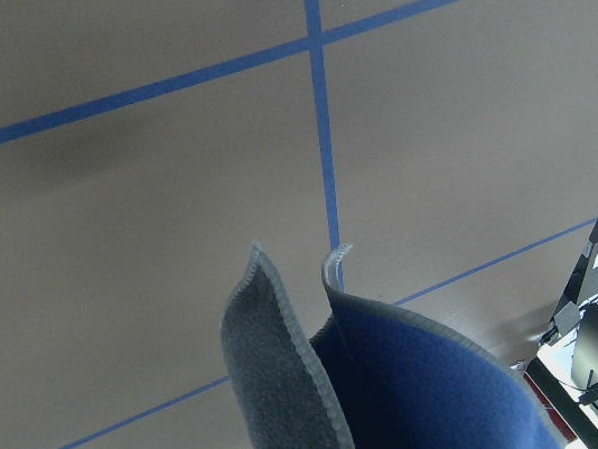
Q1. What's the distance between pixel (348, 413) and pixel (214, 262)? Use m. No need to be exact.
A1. about 0.32 m

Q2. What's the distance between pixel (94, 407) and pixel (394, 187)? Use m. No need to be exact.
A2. about 0.39 m

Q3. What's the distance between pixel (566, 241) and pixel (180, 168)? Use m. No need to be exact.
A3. about 0.59 m

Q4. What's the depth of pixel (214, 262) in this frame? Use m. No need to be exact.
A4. about 0.48 m

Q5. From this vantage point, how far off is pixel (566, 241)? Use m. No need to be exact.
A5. about 0.74 m

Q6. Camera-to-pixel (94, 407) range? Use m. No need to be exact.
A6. about 0.56 m

